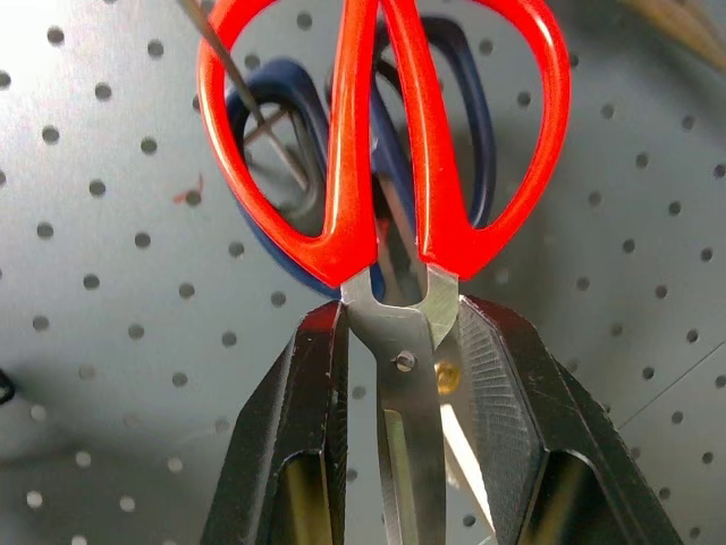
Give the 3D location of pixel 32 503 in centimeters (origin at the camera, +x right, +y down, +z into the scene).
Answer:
(-12.4, 8.9, 17.0)

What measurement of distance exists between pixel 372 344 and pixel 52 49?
15.6 centimetres

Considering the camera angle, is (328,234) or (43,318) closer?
(328,234)

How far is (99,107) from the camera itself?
0.159m

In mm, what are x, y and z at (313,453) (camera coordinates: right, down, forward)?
(-6, 26, 62)

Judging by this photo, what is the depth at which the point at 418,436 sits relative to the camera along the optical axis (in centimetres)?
10.0

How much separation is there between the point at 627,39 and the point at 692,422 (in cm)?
16.5

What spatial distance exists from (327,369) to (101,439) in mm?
139

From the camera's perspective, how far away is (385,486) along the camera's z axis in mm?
103

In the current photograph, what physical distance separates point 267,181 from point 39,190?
8.1 centimetres

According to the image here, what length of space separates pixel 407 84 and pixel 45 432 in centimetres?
17.8

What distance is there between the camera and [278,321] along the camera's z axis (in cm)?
17.2

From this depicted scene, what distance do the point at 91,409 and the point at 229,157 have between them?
124mm

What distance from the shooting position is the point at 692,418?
0.192 m

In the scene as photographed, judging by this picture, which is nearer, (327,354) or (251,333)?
(327,354)

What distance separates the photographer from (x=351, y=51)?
105 millimetres

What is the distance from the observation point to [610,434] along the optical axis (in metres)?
0.064

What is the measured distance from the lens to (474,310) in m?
0.097

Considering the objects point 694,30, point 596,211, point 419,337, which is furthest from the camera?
point 596,211

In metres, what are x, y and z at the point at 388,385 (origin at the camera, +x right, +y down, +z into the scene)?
(0.007, 0.026, 0.100)

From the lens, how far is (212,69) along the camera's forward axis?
0.107 meters

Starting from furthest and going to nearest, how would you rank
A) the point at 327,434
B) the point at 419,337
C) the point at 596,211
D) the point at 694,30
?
the point at 596,211
the point at 694,30
the point at 419,337
the point at 327,434
